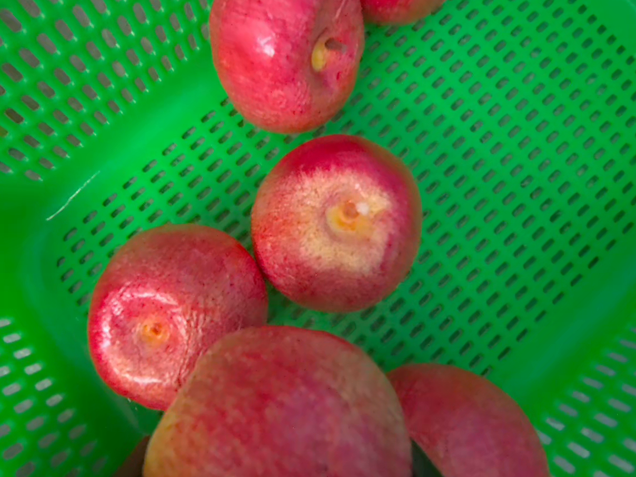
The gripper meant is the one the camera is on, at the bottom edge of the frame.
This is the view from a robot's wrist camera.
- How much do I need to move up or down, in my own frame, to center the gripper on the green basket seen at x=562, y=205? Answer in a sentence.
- I'd say 2.4 centimetres up.
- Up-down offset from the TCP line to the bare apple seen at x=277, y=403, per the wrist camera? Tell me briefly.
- 3.4 centimetres up in the tool frame.
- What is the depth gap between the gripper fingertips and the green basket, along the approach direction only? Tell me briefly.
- Looks like 10.2 centimetres.
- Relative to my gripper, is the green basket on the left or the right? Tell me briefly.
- Right!
